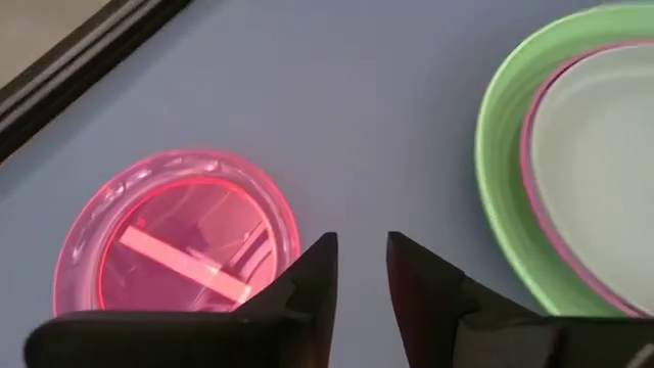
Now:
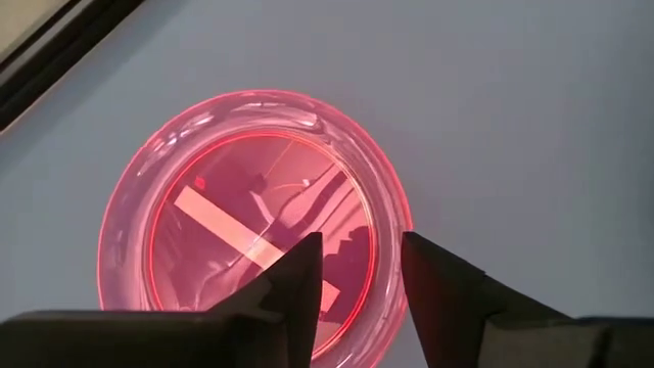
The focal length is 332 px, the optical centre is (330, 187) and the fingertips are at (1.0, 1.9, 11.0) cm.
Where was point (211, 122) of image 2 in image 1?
[149, 175]
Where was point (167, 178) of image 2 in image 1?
[115, 218]
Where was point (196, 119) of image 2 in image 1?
[138, 173]
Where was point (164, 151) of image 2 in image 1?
[113, 197]
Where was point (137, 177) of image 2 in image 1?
[91, 217]
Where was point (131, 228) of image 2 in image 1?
[84, 257]
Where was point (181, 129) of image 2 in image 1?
[126, 180]
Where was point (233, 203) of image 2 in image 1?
[173, 238]
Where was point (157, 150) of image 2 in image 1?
[108, 196]
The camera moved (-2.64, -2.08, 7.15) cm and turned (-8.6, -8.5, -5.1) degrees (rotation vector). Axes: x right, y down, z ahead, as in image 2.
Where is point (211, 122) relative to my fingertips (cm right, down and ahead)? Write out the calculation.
In image 1: (149, 175)
Lens distortion: small
With the camera's turn undone = (149, 175) rotated by (8.6, 8.5, 5.1) degrees = (210, 114)
Shift in y = 114 - 122 = -8 px, too small to triangulate
Depth ~ 18.1 cm
Right of the camera = (x - centre x) * depth / focal length = (211 - 330) * 18.1 / 332 = -6.5 cm
Down from the camera = (y - centre y) * depth / focal length = (122 - 187) * 18.1 / 332 = -3.5 cm
Offset = (right, down, depth) - fingertips = (-6.5, -3.5, 18.1) - (1.0, 1.9, 11.0) = (-7.5, -5.4, 7.1) cm
Is that point where the fingertips would close? no
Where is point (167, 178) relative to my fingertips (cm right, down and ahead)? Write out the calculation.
In image 1: (115, 218)
Lens distortion: small
With the camera's turn undone = (115, 218) rotated by (8.6, 8.5, 5.1) degrees = (179, 152)
Shift in y = 152 - 178 = -26 px
Pixels from centre = 152 - 187 = -35 px
Depth = (focal length * move down - pixels from centre * move ahead) / shift = (332 * (-2.08) - (-35) * 7.15) / (-26) = (-690.56 - (-250.25)) / (-26) = -440.31 / (-26) = 16.9 cm
Right of the camera = (x - centre x) * depth / focal length = (167 - 330) * 16.9 / 332 = -8.3 cm
Down from the camera = (y - centre y) * depth / focal length = (178 - 187) * 16.9 / 332 = -0.5 cm
Offset = (right, down, depth) - fingertips = (-8.3, -0.5, 16.9) - (1.0, 1.9, 11.0) = (-9.3, -2.4, 5.9) cm
Is that point where the fingertips would close? no
